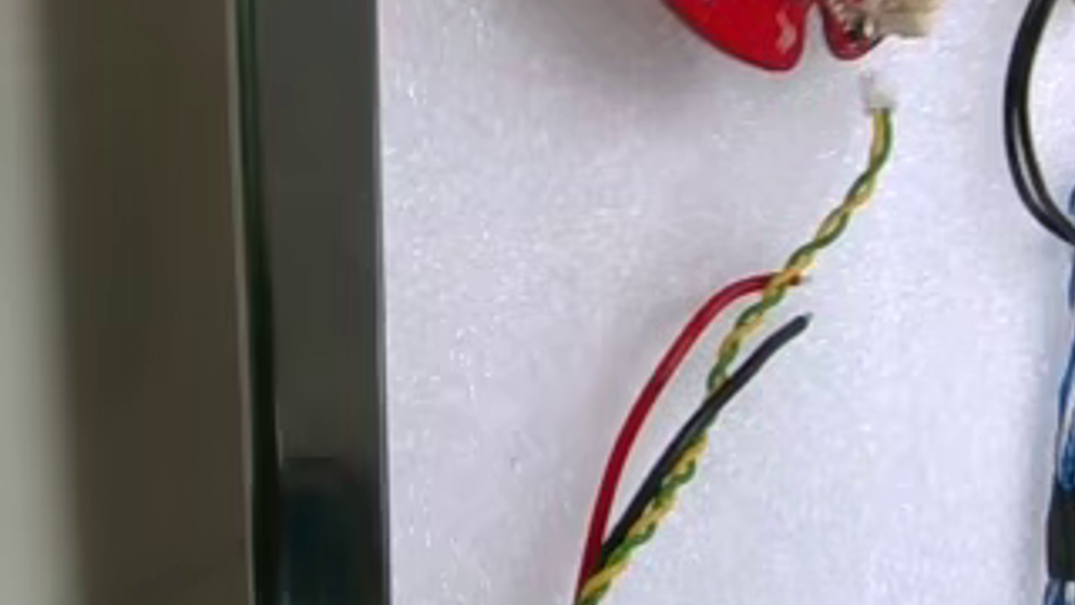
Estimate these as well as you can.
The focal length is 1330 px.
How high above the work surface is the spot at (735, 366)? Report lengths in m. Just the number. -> 0.000
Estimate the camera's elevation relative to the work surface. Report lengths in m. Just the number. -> 0.116
